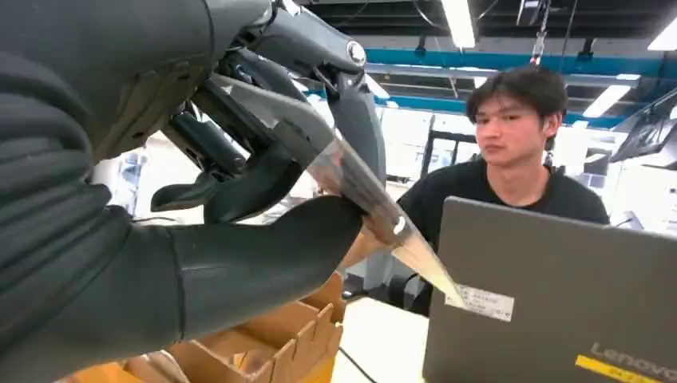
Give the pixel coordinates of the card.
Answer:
(351, 182)

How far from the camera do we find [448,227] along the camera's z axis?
0.316 m
